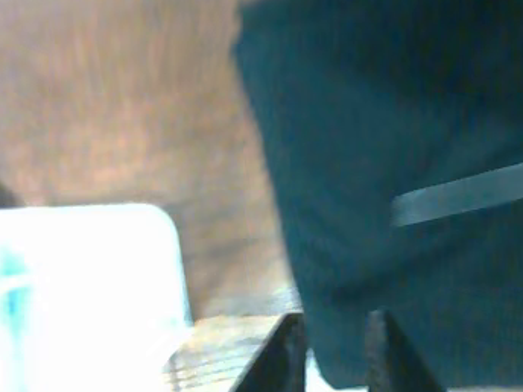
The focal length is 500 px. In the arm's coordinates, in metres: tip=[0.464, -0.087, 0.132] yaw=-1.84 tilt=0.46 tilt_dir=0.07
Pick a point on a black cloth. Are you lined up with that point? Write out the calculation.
Black cloth: pixel (406, 75)
Where the gripper would land: (386, 244)
Error right in the image ≈ 0.009 m
Error up in the image ≈ 0.081 m
Image right, in the arm's axes = (cos(yaw), sin(yaw)) = (cos(-1.84), sin(-1.84)) = (-0.266, -0.964)
Image up, in the arm's axes = (-sin(yaw), cos(yaw)) = (0.964, -0.266)
Move = error right × image right + error up × image up = 0.009 × (-0.266, -0.964) + 0.081 × (0.964, -0.266) = (0.076, -0.030) m
New position = tip + move = (0.464, -0.087) + (0.076, -0.030) = (0.540, -0.117) m
Length of the move = √(0.076² + (-0.030)²) = 0.082 m
Lined up (within 0.02 m)? 0.082 ≥ 0.02, so no
